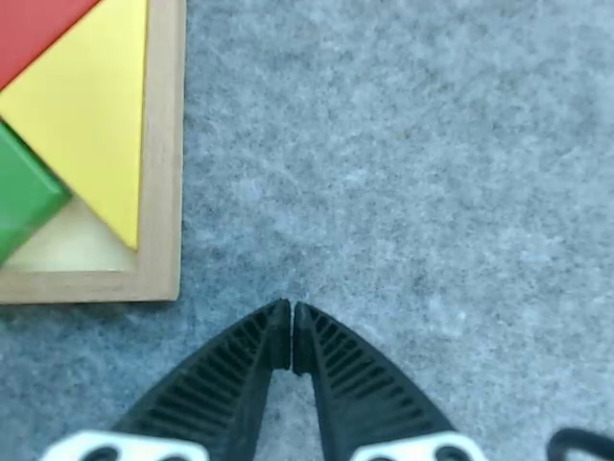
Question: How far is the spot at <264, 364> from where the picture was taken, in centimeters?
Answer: 10.6

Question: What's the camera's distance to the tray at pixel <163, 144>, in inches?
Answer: 5.3

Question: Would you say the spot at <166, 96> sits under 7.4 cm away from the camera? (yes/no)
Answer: no

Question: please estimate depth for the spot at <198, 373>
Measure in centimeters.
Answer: 9.6

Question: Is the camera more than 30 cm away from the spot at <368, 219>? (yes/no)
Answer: no

